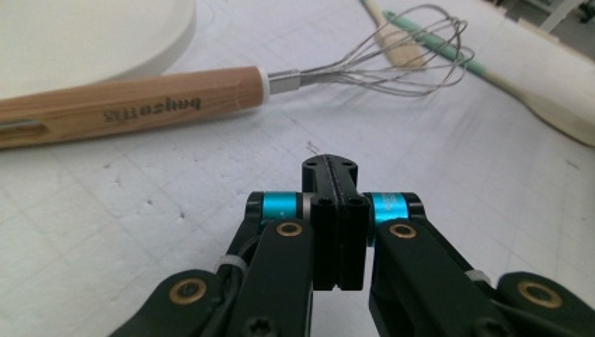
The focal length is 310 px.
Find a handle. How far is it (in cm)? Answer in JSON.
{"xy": [101, 108], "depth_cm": 12.7}
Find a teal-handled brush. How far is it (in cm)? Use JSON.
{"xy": [573, 122], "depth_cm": 25.3}
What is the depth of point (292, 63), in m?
0.206
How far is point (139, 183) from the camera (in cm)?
12.8
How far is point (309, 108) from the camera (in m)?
0.182
